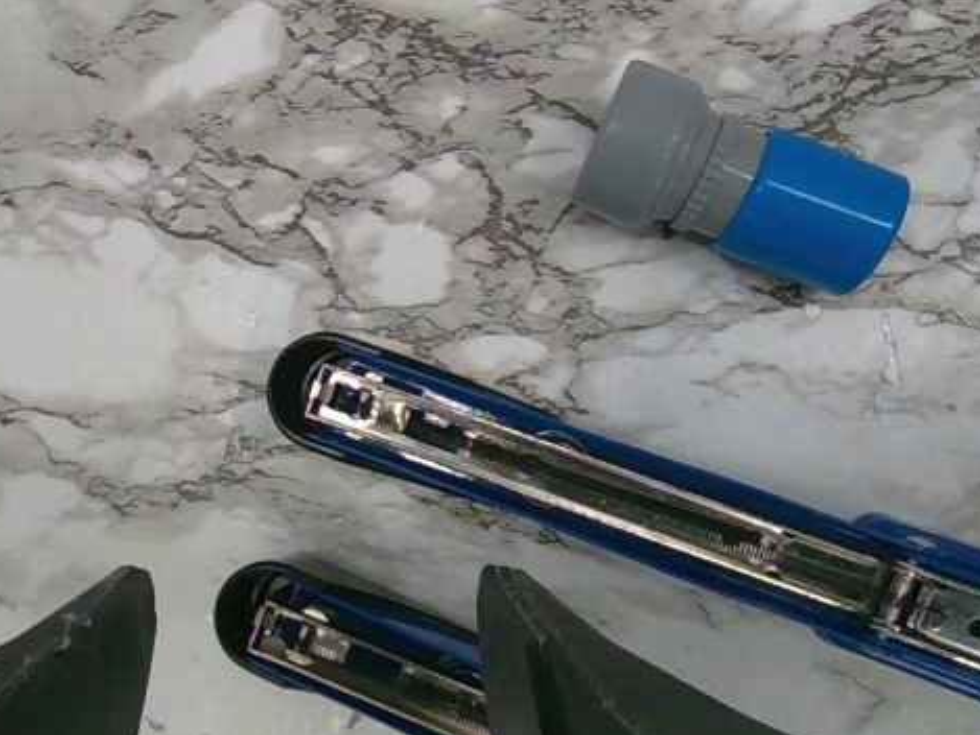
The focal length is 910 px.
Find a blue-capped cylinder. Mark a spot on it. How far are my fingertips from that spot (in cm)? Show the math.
Where the fingertips would meet: at (319, 586), depth ≈ 14.9 cm
Blue-capped cylinder: at (795, 205), depth ≈ 18.6 cm
Forward = object depth - fingertip depth = 18.6 - 14.9 = 3.7 cm
Right of the fingertips ≈ 9.6 cm
Down from the fingertips ≈ -7.4 cm
Straight-line distance = √(forward² + right² + down²) = √(3.7² + 9.6² + (-7.4)²) = 12.7 cm
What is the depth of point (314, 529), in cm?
23.5
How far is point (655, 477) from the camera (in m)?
0.203
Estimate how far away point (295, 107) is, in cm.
22.9
